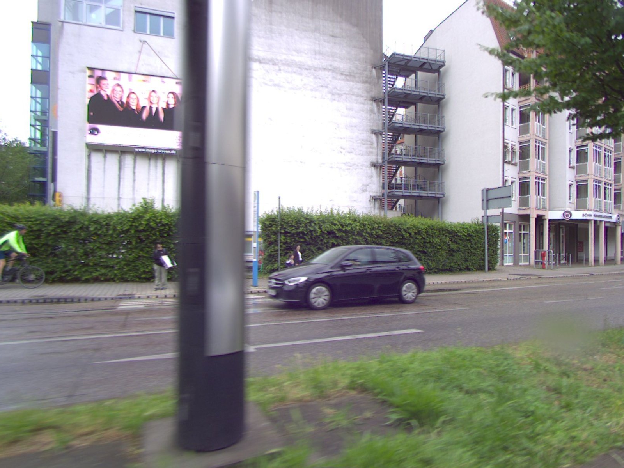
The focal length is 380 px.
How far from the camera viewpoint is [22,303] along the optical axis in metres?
9.99

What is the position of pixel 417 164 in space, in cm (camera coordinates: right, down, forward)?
(1124, -709, 4026)

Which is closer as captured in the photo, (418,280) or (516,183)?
(418,280)

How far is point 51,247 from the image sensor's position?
15.3 metres

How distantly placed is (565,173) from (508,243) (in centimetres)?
734

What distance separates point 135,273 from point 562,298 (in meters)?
14.7

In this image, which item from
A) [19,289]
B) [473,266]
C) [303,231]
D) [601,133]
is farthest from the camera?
[473,266]

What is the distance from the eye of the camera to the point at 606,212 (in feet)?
104

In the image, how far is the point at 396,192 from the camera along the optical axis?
3475 centimetres

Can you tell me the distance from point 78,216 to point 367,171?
24.8m

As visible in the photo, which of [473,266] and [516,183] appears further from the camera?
[516,183]

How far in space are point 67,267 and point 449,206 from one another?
95.5ft

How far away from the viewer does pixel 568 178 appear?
101ft

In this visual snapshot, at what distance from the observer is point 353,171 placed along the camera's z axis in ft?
112

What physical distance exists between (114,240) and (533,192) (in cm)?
2886

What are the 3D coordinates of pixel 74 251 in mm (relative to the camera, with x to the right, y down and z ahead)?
(-8483, 606, 14178)

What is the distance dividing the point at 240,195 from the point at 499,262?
28.2m

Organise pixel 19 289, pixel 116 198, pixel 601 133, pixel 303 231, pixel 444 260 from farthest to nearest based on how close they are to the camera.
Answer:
pixel 116 198 → pixel 444 260 → pixel 303 231 → pixel 19 289 → pixel 601 133

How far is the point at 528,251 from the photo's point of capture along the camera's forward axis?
29136 mm

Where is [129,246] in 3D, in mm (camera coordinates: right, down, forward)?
(-6829, 448, 14790)

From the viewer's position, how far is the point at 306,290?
9.14m

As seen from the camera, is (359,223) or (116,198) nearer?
(359,223)

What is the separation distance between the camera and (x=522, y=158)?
29564 mm
